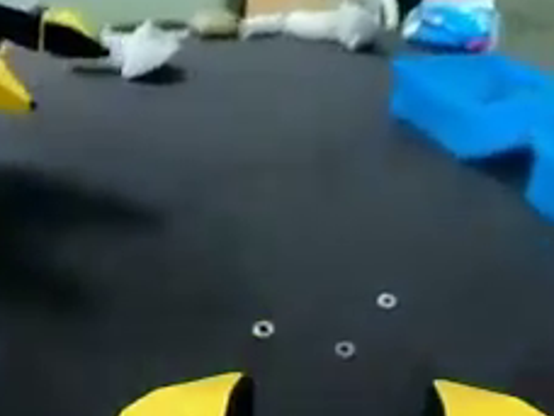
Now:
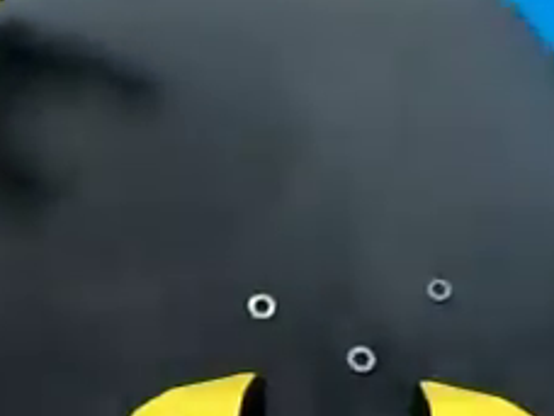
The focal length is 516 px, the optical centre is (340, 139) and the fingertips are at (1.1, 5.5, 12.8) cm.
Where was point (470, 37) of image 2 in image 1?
[368, 143]
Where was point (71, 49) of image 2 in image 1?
[67, 184]
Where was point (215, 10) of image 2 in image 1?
[170, 148]
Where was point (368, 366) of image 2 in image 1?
[348, 355]
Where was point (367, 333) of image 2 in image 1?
[341, 335]
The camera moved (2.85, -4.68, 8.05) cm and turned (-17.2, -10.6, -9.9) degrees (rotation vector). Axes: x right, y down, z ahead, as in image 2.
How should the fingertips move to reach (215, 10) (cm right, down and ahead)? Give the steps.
In image 1: (170, 148)
Lens distortion: small
Corrected for the turn = (170, 148) rotated by (17.2, 10.6, 9.9) degrees = (280, -29)
Parallax in x = 280 - 215 = 65 px
Pixels from centre = 280 - 340 = -60 px
Depth = (focal length * move right - pixels from centre * move ahead) / parallax = (516 * 2.85 - (-60) * 8.05) / 65 = (1470.6 - (-483)) / 65 = 1953.6 / 65 = 30.1 cm
Right of the camera: about -7.6 cm
Down from the camera: about -7.8 cm
From the fingertips = (right, down, depth) - fingertips = (-7.6, -7.8, 30.1) - (1.1, 5.5, 12.8) = (-8.7, -13.3, 17.3) cm
Between the fingers? no
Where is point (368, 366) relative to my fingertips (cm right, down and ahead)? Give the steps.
In image 1: (348, 355)
Lens distortion: noticeable, but triangulation still works here
Corrected for the turn = (348, 355) rotated by (17.2, 10.6, 9.9) degrees = (418, 197)
Parallax in y = 197 - 366 = -169 px
Pixels from centre = 197 - 139 = 58 px
Depth = (focal length * move down - pixels from centre * move ahead) / parallax = (516 * (-4.68) - 58 * 8.05) / (-169) = (-2414.88 - 466.9) / (-169) = -2881.78 / (-169) = 17.1 cm
Right of the camera: about 1.0 cm
Down from the camera: about 8.0 cm
From the fingertips = (right, down, depth) - fingertips = (1.0, 8.0, 17.1) - (1.1, 5.5, 12.8) = (-0.1, 2.5, 4.3) cm
Between the fingers? no
